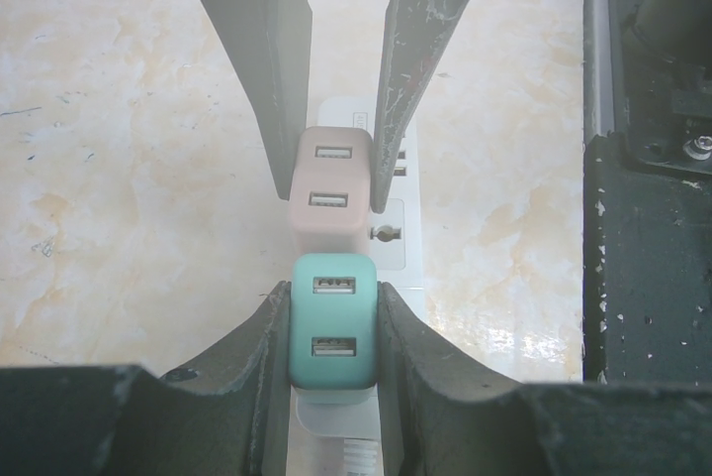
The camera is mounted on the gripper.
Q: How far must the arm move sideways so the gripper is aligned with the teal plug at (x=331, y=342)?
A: 0.1 centimeters left
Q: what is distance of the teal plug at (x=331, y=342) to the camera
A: 11.9 centimeters
